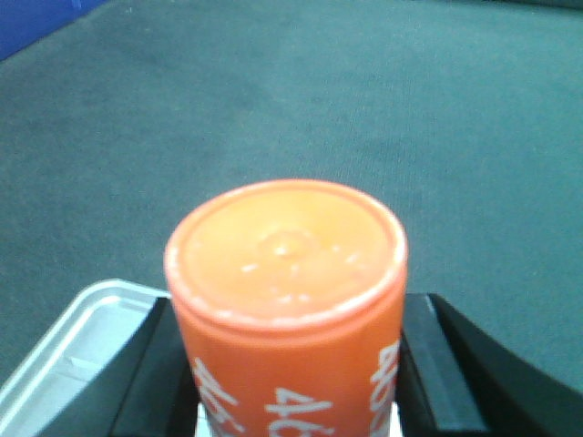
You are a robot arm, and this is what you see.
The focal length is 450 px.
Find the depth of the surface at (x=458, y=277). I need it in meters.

Roughly 0.28 m.

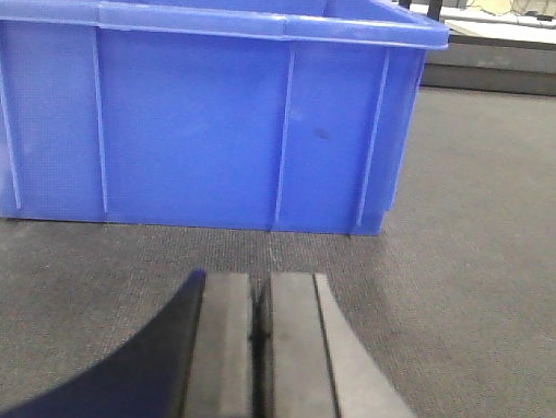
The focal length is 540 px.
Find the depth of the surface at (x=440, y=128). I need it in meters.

Roughly 0.78 m.

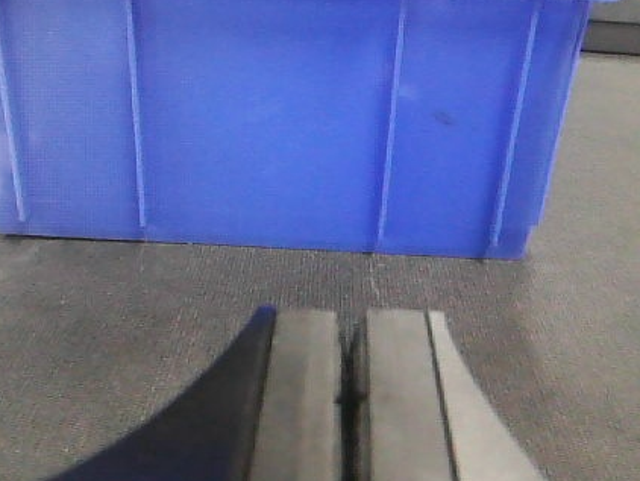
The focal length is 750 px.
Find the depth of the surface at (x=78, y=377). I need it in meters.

Roughly 0.33 m.

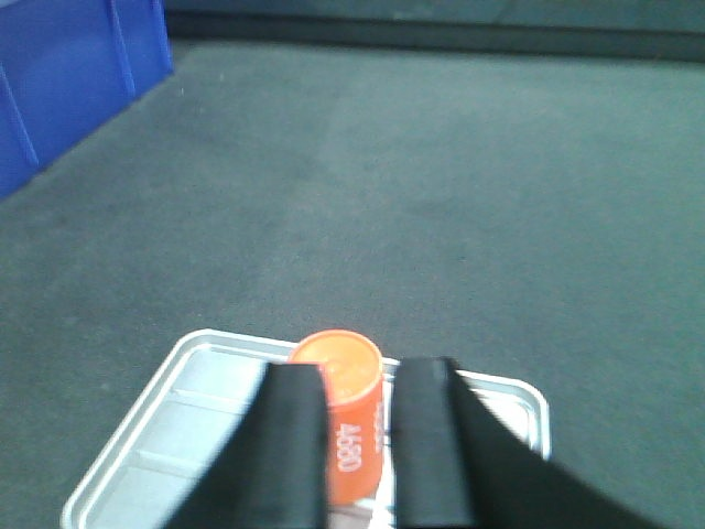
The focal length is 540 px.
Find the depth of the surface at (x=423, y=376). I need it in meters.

Roughly 0.10 m.

